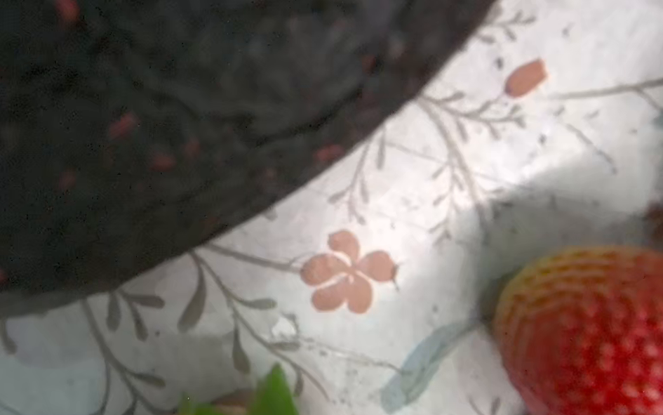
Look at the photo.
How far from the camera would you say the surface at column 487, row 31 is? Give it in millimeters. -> 98 millimeters
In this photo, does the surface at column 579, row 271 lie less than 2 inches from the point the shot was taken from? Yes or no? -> no
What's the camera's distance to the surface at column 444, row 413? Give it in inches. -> 5 inches
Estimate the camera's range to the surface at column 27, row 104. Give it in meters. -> 0.04 meters
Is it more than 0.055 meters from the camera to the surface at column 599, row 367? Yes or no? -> yes
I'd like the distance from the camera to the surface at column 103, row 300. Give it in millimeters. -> 88 millimeters
